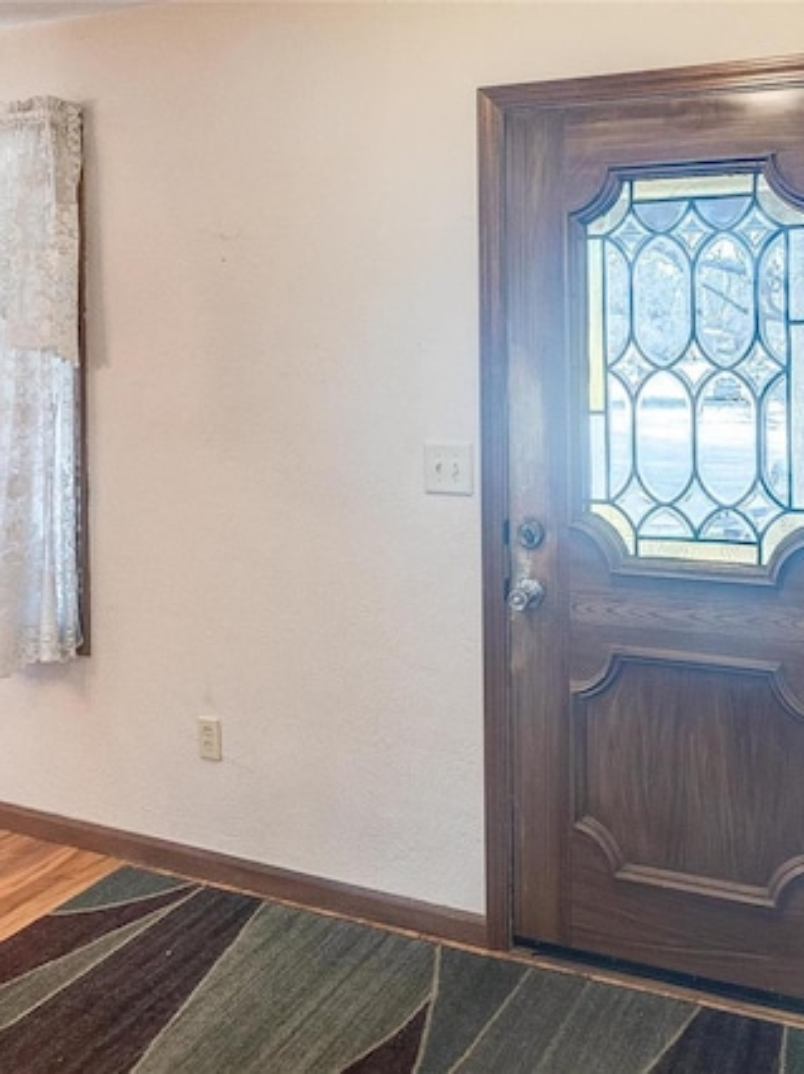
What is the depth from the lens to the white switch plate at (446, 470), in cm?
276.6
